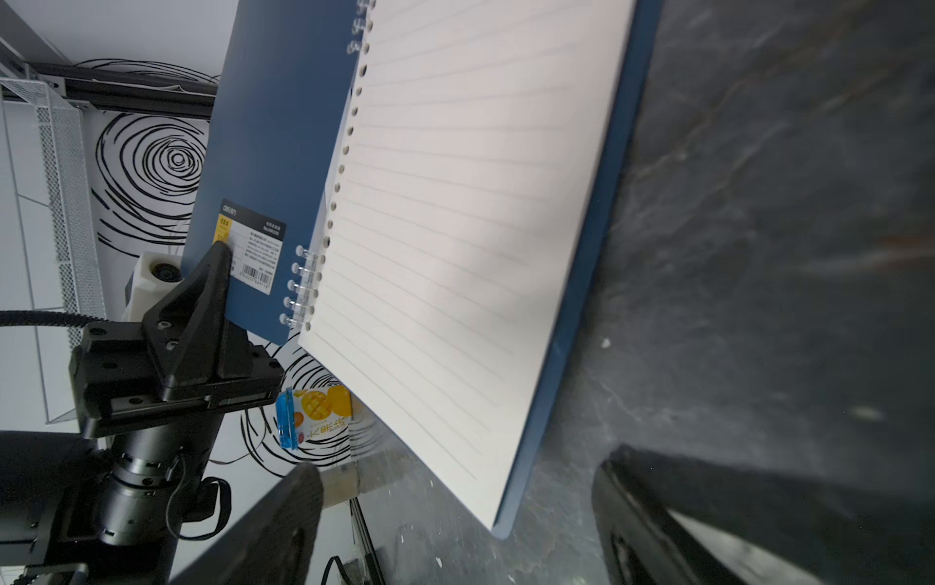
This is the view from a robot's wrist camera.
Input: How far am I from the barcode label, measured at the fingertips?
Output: 176 mm.
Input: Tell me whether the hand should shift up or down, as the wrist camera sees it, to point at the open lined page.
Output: Up.
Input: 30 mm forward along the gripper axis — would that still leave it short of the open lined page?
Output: Yes.
